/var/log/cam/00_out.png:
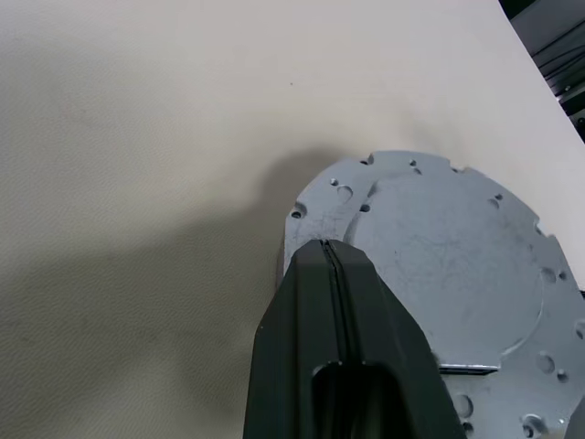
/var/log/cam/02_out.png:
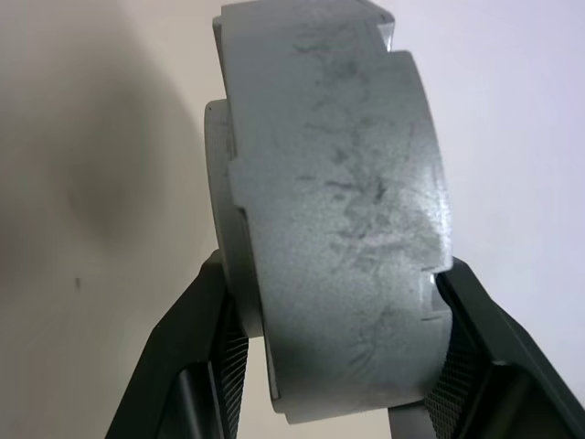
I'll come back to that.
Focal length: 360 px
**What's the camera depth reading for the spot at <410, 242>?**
5.7 cm

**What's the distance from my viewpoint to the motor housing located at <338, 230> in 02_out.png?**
5.6 cm

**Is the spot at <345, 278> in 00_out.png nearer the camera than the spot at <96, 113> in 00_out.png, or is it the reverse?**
The spot at <345, 278> in 00_out.png

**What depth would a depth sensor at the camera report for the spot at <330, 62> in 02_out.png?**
6.1 cm

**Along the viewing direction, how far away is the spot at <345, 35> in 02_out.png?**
6.3 cm

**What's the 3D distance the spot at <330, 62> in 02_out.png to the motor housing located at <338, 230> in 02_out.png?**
2.9 cm

